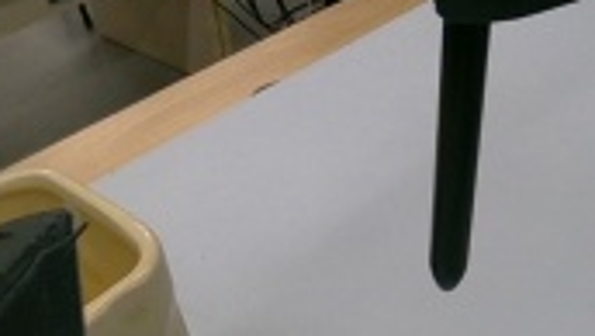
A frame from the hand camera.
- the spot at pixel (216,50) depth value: 178.1 cm
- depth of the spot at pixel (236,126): 45.9 cm
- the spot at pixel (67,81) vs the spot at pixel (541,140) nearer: the spot at pixel (541,140)
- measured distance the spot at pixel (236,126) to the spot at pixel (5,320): 38.5 cm
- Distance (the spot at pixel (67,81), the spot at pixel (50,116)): 17.9 cm
